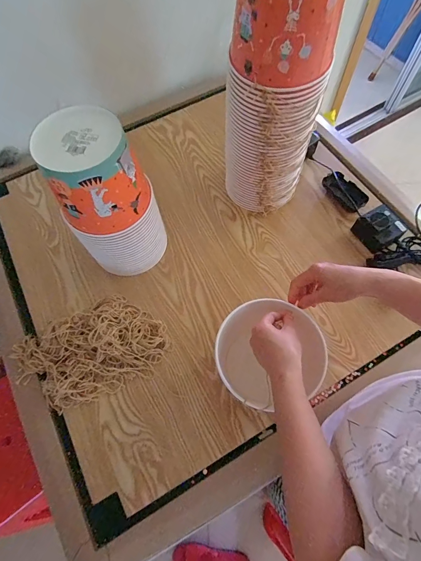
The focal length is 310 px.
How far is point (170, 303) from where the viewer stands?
630 millimetres

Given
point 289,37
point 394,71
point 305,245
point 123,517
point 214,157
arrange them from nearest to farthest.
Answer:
point 289,37 → point 123,517 → point 305,245 → point 214,157 → point 394,71

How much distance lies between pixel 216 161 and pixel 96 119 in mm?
380

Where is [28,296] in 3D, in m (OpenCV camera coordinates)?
(-0.388, 0.034, 0.655)

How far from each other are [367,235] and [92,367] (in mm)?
605

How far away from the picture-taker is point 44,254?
69.5cm

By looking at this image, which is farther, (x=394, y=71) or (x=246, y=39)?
(x=394, y=71)

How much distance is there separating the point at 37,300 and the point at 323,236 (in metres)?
0.63

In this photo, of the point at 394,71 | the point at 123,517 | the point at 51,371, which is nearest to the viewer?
the point at 123,517

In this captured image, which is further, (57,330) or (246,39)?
(57,330)

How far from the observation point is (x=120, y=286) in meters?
0.65

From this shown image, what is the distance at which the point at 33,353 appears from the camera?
0.58 metres

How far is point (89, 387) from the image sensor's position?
551mm

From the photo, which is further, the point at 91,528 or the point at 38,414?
the point at 38,414

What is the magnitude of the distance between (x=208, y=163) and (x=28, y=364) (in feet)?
1.97

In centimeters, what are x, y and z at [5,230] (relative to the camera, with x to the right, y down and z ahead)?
(-48.4, -11.8, 72.6)

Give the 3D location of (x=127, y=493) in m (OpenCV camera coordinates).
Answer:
(-0.135, 0.348, 0.501)

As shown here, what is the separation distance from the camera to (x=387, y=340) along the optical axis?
0.58 meters

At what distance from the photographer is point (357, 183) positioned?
2.346 ft

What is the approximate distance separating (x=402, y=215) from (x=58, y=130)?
0.70 meters

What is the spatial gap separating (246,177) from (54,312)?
47.7 centimetres

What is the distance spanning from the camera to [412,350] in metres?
0.58

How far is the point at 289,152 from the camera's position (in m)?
0.55
